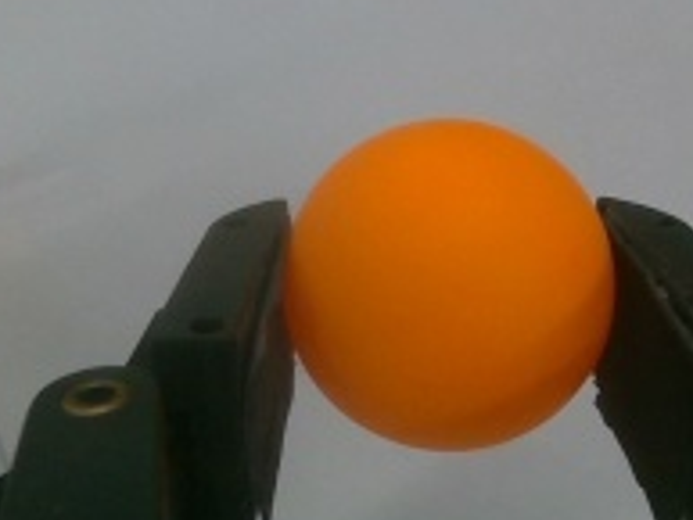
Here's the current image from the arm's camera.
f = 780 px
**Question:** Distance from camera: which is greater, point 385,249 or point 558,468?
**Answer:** point 558,468

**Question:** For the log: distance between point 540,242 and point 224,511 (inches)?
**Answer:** approximately 1.5 inches

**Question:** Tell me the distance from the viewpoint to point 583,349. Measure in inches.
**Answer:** approximately 3.0 inches

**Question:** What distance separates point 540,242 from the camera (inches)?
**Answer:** approximately 2.8 inches

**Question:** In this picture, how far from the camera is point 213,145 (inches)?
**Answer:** approximately 10.0 inches

